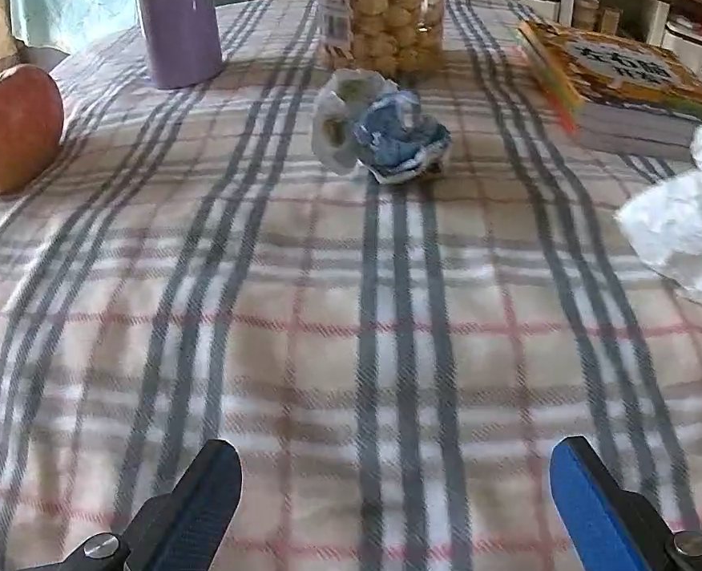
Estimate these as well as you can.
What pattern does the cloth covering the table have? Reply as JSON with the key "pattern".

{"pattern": "plaid"}

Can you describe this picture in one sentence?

A gripper's two fingers point across a cloth-covered table holding a red fruit, a purple container, a jar of round tan items, crumpled wrappers, white crumpled paper and a stack of books.

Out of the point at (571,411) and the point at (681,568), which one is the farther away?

The farther one is the point at (571,411).

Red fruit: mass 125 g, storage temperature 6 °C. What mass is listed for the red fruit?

125 g

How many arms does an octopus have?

An octopus has eight arms.

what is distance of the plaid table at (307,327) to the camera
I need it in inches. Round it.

About 7 in from the camera.

